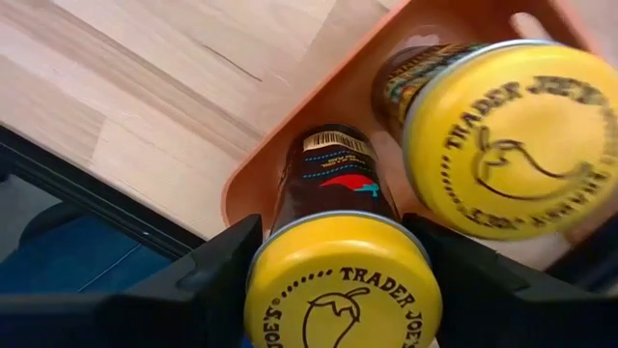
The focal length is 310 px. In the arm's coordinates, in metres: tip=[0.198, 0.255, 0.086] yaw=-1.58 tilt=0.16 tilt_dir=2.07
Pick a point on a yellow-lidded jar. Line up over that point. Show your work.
Yellow-lidded jar: at (343, 280)
Where the gripper would land: (336, 226)
Error right in the image ≈ 0.003 m
Error up in the image ≈ 0.011 m (measured parallel to the ground, though from here the point appears below the landing spot)
Image right, in the arm's axes = (cos(yaw), sin(yaw)) = (cos(-1.58), sin(-1.58)) = (-0.009, -1.000)
Image up, in the arm's axes = (-sin(yaw), cos(yaw)) = (1.000, -0.009)
Move = error right * image right + error up * image up = 0.003 * (-0.009, -1.000) + 0.011 * (1.000, -0.009) = (0.011, -0.003) m
Goal = tip + move = (0.198, 0.255) + (0.011, -0.003) = (0.209, 0.252) m
Distance to move = sqrt(0.011^2 + (-0.003)^2) = 0.011 m
Already lined up (within 0.02 m)? 0.011 < 0.02, so yes
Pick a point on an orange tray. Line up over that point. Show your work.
Orange tray: at (319, 98)
Where the gripper would land: (336, 226)
Error right in the image ≈ -0.015 m
Error up in the image ≈ 0.027 m
Image right, in the arm's axes = (cos(yaw), sin(yaw)) = (cos(-1.58), sin(-1.58)) = (-0.009, -1.000)
Image up, in the arm's axes = (-sin(yaw), cos(yaw)) = (1.000, -0.009)
Move = error right * image right + error up * image up = -0.015 * (-0.009, -1.000) + 0.027 * (1.000, -0.009) = (0.027, 0.015) m
Goal = tip + move = (0.198, 0.255) + (0.027, 0.015) = (0.225, 0.270) m
Distance to move = sqrt(0.027^2 + 0.015^2) = 0.031 m
Already lined up (within 0.02 m)? 0.031 >= 0.02, so no
